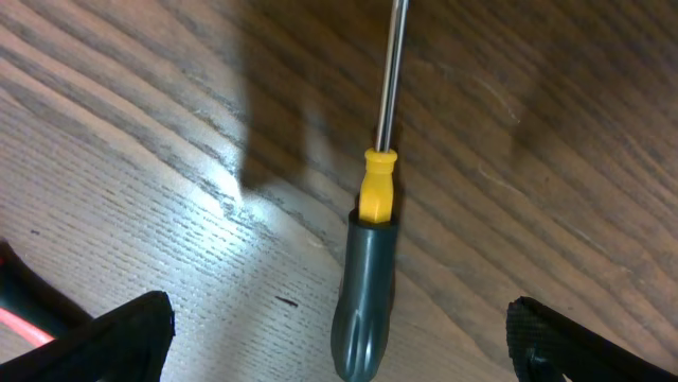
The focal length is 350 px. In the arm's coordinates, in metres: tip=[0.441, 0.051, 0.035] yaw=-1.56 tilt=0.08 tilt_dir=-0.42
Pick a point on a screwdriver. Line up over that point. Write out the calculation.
Screwdriver: pixel (368, 282)
Where the gripper would land: (335, 235)
Gap right in the picture ≈ 0.012 m
Gap up in the picture ≈ -0.012 m
Picture right, in the arm's axes = (cos(yaw), sin(yaw)) = (cos(-1.56), sin(-1.56)) = (0.011, -1.000)
Picture up, in the arm's axes = (-sin(yaw), cos(yaw)) = (1.000, 0.011)
Move = gap right × picture right + gap up × picture up = 0.012 × (0.011, -1.000) + (-0.012) × (1.000, 0.011) = (-0.012, -0.012) m
Goal = tip + move = (0.441, 0.051) + (-0.012, -0.012) = (0.429, 0.039) m
Distance to move = √((-0.012)² + (-0.012)²) = 0.017 m
Lined up to begin with (within 0.02 m)? 0.017 < 0.02, so yes
